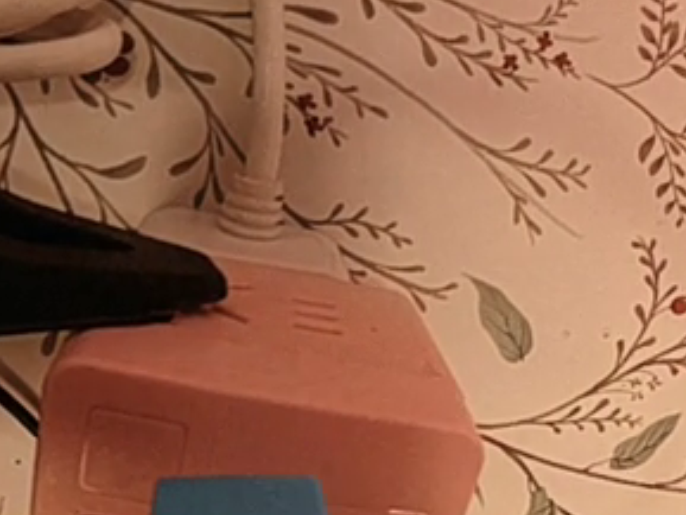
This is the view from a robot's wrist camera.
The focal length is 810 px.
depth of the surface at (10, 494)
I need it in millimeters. ~197 mm.
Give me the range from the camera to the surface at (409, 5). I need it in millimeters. ~177 mm.
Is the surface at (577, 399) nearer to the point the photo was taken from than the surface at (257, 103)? No.
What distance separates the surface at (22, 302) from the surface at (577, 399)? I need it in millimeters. ~156 mm.
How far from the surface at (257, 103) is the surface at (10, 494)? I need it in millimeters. ~121 mm.
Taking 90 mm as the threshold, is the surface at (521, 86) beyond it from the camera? Yes.
